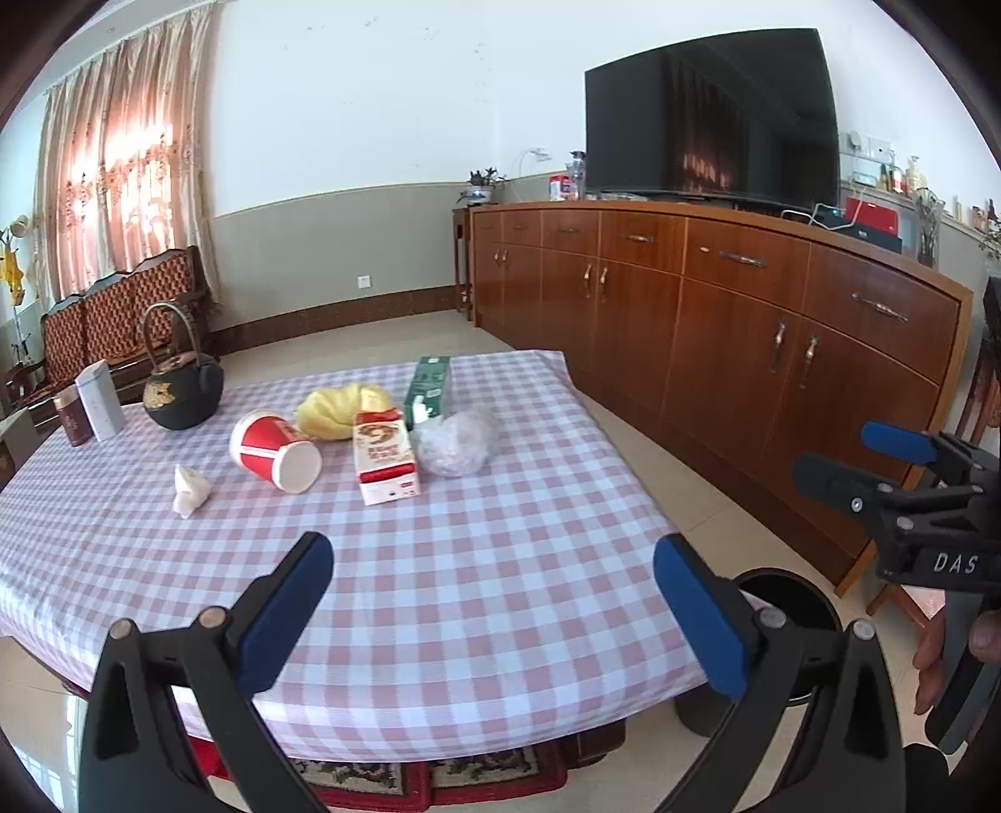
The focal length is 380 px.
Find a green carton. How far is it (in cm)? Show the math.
Location: (425, 402)
Endpoints: (408, 391), (448, 393)
Size in the image = √((448 − 408)² + (393 − 391)²) = 40 px
Physical size ≈ 4.2 cm
Depth = focal length × physical size / size in the image = 380 × 4.2 / 40 = 39.9 cm
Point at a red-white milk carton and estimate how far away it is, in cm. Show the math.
Location: (383, 453)
Endpoints: (355, 461), (412, 449)
Size in the image = √((412 − 355)² + (461 − 449)²) = 58 px
Physical size ≈ 5.2 cm
Depth = focal length × physical size / size in the image = 380 × 5.2 / 58 = 34.1 cm
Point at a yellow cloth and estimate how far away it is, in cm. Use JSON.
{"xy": [325, 416], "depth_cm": 38.3}
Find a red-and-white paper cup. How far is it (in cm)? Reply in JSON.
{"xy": [269, 447], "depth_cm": 30.9}
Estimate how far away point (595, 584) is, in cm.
23.9
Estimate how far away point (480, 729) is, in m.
0.17
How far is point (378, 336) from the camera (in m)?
2.31
